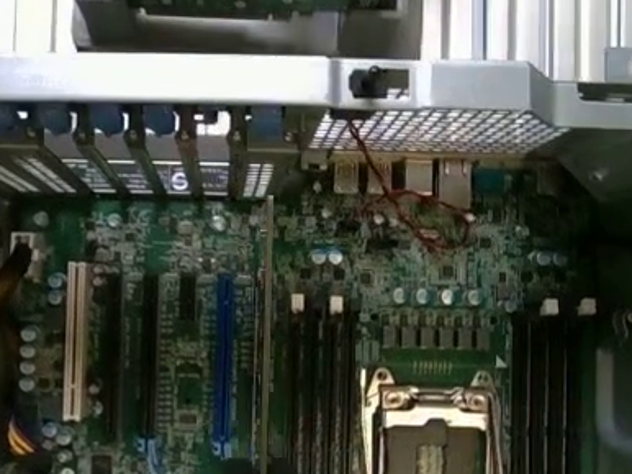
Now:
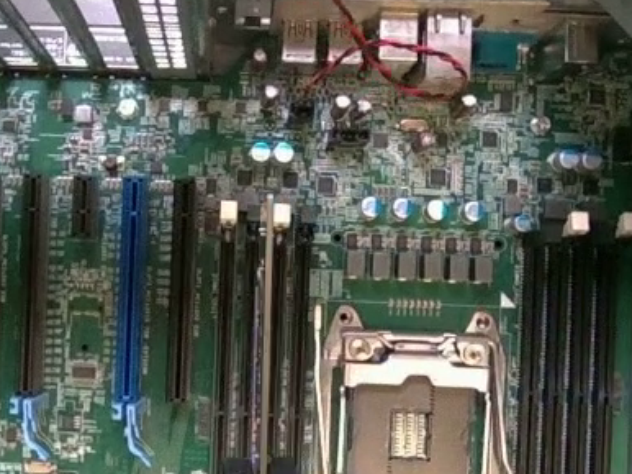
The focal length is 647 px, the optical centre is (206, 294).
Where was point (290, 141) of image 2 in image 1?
[339, 247]
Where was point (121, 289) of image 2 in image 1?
[217, 358]
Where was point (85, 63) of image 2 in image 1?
[189, 191]
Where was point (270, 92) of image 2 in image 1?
[325, 213]
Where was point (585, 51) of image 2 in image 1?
[551, 186]
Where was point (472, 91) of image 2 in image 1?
[471, 210]
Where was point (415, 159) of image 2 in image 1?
[430, 258]
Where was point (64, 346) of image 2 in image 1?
[173, 400]
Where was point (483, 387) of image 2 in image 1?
[484, 427]
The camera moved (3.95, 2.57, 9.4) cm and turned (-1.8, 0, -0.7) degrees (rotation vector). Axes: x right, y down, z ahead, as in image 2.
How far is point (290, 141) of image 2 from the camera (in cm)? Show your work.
Same point in image 1: (339, 247)
Lens distortion: small
Corrected for the turn = (339, 247) rotated by (1.8, 0, 0.7) degrees = (340, 228)
Parallax in y = 228 - 141 = 87 px
Pixels from centre = 228 - 294 = -66 px
Depth = (focal length * move down - pixels from centre * move ahead) / parallax = (647 * 2.57 - (-66) * 9.4) / 87 = (1662.79 - (-620.4)) / 87 = 2283.19 / 87 = 26.2 cm
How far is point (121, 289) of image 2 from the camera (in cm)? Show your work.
Same point in image 1: (217, 358)
Lens distortion: small
Corrected for the turn = (217, 358) rotated by (1.8, 0, 0.7) degrees = (216, 338)
Parallax in x = 216 - 121 = 95 px
Pixels from centre = 216 - 206 = 10 px
Depth = (focal length * move right - pixels from centre * move ahead) / parallax = (647 * 3.95 - 10 * 9.4) / 95 = (2555.65 - 94) / 95 = 2461.65 / 95 = 25.9 cm
